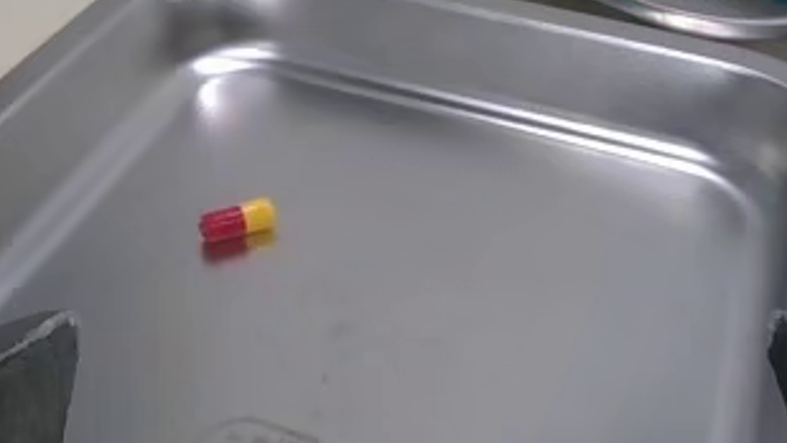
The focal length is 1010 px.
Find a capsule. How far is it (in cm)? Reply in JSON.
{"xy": [233, 222], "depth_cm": 24.2}
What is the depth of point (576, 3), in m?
0.289
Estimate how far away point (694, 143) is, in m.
0.265
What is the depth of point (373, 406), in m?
0.211
